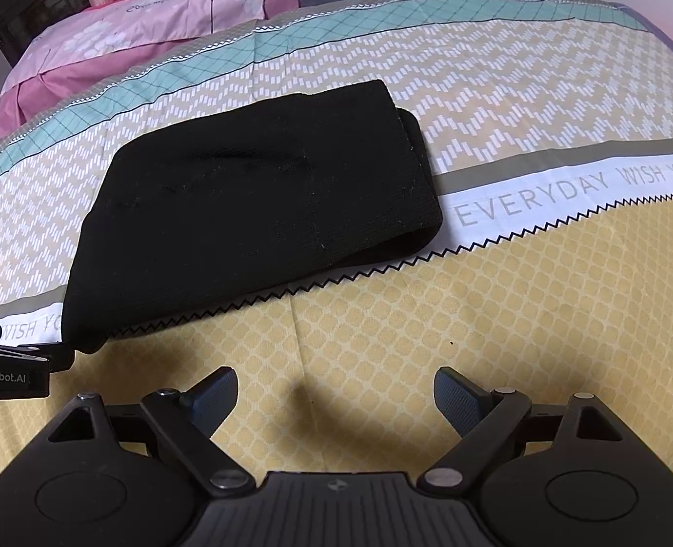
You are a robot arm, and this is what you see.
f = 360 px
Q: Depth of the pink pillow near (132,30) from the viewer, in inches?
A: approx. 28.8 in
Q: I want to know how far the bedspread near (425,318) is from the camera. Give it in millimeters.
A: approx. 209 mm
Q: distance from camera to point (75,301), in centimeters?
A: approx. 21.7 cm
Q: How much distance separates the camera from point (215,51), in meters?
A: approx. 0.447 m
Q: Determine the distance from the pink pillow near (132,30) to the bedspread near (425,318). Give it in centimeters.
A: approx. 107.0 cm
